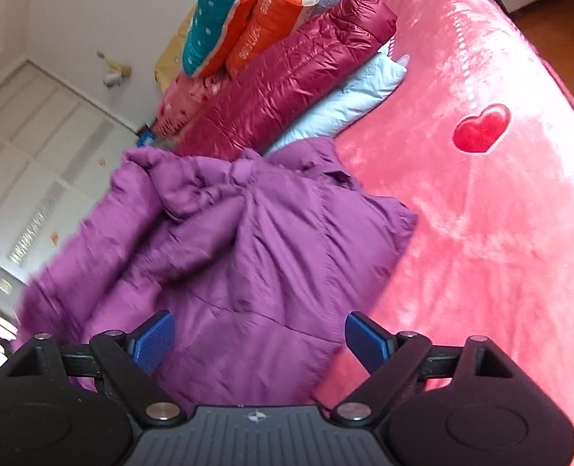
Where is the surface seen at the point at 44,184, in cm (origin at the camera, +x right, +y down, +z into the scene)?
(-186.9, -41.0, 200.8)

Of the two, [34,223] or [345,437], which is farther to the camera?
[34,223]

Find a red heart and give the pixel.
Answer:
[482, 129]

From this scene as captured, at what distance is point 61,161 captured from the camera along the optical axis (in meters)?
2.14

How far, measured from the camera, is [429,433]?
4.8 centimetres

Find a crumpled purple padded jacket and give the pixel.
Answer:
[243,241]

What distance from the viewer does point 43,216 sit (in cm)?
194.5

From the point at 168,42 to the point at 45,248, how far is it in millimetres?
1686

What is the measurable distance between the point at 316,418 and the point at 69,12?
287.2 centimetres

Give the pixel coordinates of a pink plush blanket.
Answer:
[497, 223]

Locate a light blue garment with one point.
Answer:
[348,101]

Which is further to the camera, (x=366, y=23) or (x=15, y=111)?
(x=15, y=111)

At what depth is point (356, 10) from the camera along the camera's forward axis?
0.38m

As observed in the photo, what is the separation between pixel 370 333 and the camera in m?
0.11

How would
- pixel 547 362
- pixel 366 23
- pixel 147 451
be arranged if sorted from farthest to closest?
1. pixel 366 23
2. pixel 547 362
3. pixel 147 451

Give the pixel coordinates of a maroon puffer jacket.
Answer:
(291, 74)

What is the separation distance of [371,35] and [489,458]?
1.555ft

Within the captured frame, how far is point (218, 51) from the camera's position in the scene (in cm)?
119.5

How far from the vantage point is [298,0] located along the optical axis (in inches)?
38.55

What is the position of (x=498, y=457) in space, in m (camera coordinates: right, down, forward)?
(0.039, 0.039, 0.039)

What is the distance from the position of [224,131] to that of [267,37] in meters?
0.84

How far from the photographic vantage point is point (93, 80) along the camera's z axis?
216.0 cm
